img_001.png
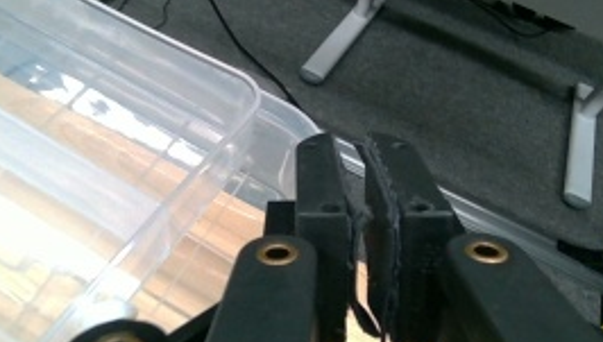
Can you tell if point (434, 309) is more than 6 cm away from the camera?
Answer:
yes
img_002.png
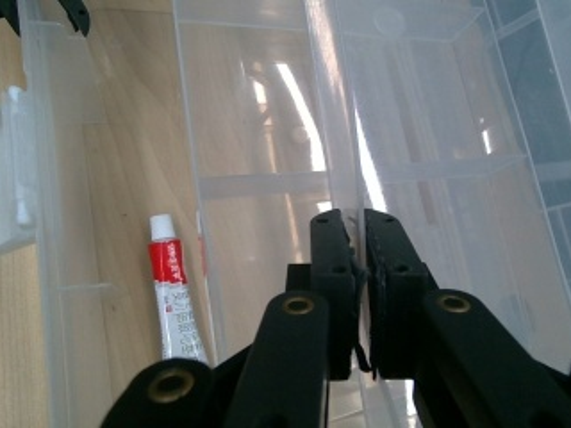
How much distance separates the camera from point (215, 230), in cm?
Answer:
28 cm
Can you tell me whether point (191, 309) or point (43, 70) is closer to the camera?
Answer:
point (43, 70)
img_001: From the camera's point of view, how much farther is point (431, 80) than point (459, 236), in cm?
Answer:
139 cm
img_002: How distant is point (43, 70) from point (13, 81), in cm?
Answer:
11 cm
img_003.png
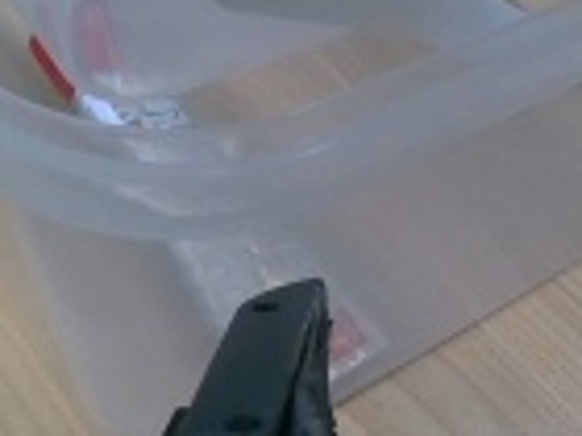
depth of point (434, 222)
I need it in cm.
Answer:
18 cm
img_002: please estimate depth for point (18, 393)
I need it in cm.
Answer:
23 cm
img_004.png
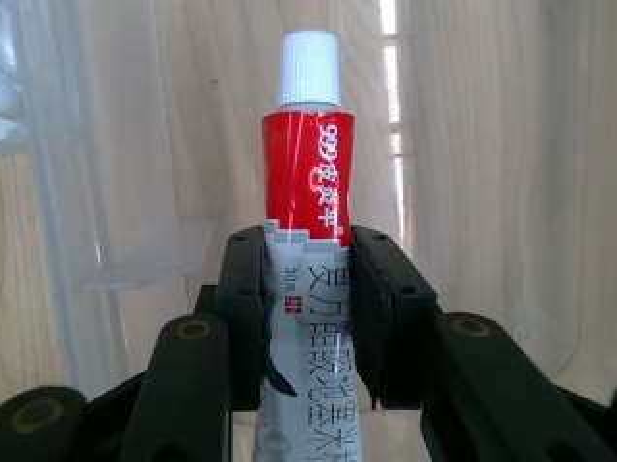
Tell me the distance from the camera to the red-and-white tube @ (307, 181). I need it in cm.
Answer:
9 cm
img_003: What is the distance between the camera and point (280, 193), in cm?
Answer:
12 cm
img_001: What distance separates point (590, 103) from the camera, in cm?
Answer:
142 cm
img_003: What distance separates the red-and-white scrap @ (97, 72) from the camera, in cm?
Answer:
25 cm
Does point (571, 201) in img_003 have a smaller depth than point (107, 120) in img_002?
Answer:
yes
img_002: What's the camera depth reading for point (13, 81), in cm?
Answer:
27 cm
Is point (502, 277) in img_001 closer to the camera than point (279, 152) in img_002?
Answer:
yes
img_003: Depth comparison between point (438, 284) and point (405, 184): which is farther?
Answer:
point (438, 284)
